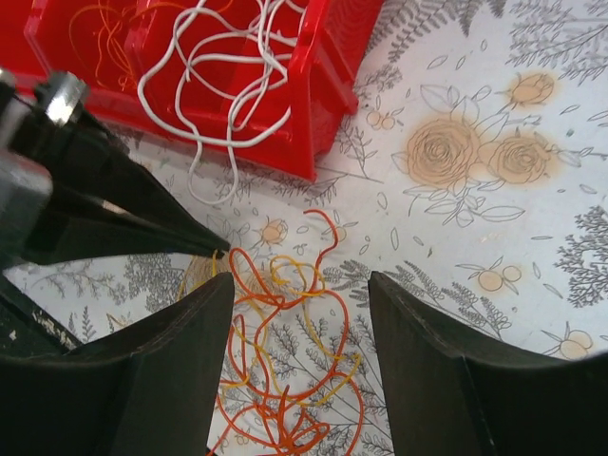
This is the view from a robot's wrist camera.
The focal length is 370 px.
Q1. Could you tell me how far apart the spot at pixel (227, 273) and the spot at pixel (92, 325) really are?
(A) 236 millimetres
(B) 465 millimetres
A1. (A)

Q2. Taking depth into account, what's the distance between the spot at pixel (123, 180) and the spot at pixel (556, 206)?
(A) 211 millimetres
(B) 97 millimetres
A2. (A)

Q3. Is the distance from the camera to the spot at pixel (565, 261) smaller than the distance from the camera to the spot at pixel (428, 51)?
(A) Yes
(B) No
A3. (A)

